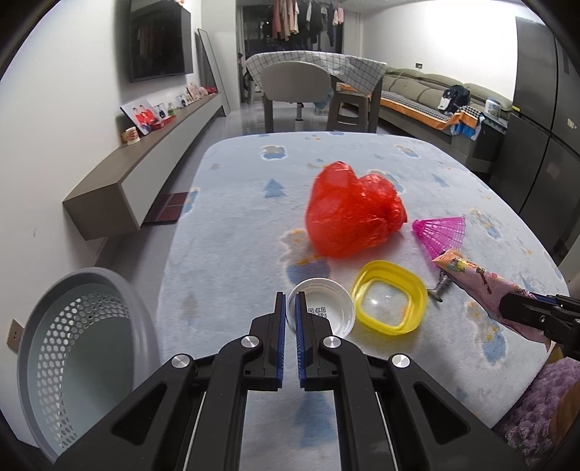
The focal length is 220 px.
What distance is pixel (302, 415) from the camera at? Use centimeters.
About 12.6 centimeters from the camera.

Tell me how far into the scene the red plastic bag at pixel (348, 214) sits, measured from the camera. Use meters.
It's about 0.219 meters away.

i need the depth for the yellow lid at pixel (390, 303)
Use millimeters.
Close to 195 millimeters.

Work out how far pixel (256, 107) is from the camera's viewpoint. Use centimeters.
Its depth is about 318.4 centimeters.

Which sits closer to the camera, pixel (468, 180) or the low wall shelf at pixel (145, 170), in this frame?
Pixel (468, 180) is closest.

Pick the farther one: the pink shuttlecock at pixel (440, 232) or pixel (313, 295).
The pink shuttlecock at pixel (440, 232), it's more distant.

